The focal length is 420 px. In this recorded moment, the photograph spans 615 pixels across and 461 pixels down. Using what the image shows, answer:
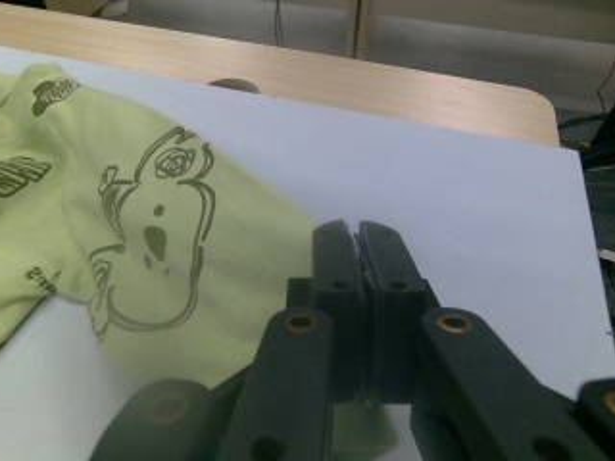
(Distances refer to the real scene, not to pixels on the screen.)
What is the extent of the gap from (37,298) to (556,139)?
1.093 feet

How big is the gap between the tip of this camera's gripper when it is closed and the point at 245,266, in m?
0.050

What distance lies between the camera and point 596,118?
1.366m

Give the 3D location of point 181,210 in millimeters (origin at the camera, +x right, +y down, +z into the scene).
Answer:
(-49, -8, 164)

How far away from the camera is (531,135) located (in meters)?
0.299

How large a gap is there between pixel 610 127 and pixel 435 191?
3.348ft

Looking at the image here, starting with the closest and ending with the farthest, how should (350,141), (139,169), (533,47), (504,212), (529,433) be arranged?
1. (529,433)
2. (139,169)
3. (504,212)
4. (350,141)
5. (533,47)

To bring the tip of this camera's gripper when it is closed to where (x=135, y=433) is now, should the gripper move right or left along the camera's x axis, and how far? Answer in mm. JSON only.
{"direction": "left", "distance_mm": 31}

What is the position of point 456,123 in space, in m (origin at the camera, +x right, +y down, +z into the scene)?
(0.109, -0.078, 0.302)

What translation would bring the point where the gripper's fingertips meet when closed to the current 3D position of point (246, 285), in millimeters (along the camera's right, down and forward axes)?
(-32, 13, 36)

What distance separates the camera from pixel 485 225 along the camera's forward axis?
8.50 inches

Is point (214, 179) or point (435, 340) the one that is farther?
point (214, 179)

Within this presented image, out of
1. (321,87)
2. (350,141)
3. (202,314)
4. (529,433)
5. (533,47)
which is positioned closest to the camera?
(529,433)

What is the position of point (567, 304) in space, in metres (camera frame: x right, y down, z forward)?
(0.119, 0.034, 0.187)

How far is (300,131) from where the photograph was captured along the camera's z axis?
0.869ft

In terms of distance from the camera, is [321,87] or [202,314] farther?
[321,87]

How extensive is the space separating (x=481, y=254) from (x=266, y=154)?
13.3 centimetres

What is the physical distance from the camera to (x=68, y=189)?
214 mm

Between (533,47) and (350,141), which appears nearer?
(350,141)

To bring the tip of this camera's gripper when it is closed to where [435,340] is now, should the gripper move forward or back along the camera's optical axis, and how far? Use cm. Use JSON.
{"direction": "back", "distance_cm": 4.7}

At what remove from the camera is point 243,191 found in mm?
160

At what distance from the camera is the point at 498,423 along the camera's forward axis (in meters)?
0.049

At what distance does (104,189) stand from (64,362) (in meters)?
0.075

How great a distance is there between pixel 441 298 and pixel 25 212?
0.212m

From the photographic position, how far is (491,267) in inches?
7.87

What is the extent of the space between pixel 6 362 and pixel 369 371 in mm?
166

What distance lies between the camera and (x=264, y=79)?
0.339m
